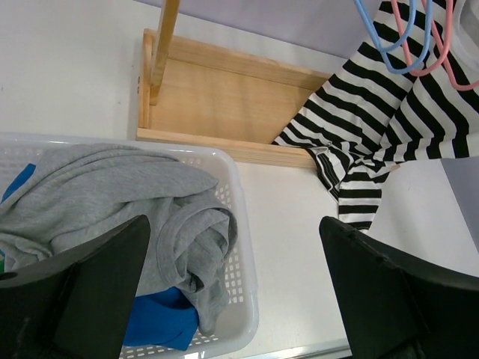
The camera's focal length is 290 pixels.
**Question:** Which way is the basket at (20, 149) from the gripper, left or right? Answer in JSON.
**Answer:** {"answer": "left"}

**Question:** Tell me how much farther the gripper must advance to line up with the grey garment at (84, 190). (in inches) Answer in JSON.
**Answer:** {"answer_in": 3.2}

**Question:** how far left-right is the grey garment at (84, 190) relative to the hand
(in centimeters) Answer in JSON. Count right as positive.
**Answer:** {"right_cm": -14.0}

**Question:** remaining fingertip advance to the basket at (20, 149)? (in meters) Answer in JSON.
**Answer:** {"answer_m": 0.160}

